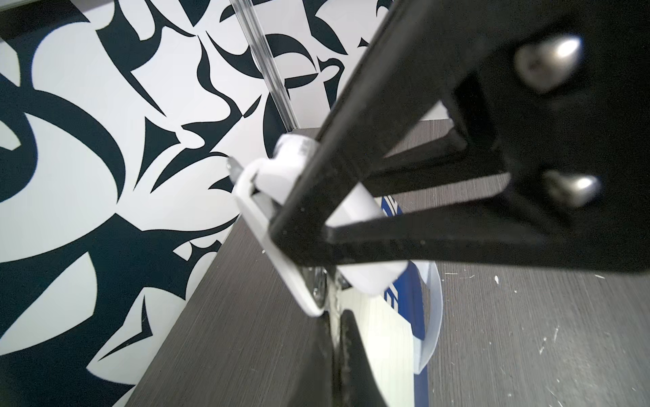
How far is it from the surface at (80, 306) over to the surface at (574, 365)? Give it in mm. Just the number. 598
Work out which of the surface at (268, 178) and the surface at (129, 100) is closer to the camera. surface at (268, 178)
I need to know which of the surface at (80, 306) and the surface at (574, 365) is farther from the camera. surface at (80, 306)
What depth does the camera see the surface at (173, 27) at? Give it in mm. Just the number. 411
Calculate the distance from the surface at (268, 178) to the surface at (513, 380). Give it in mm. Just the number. 346
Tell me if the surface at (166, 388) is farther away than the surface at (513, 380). yep
